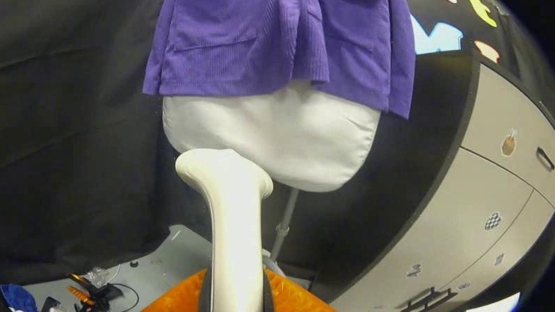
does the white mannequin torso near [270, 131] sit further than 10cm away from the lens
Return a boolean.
true

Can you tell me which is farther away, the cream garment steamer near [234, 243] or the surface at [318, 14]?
the surface at [318, 14]

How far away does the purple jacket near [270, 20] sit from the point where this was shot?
22.6cm

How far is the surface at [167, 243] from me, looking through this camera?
103.2cm

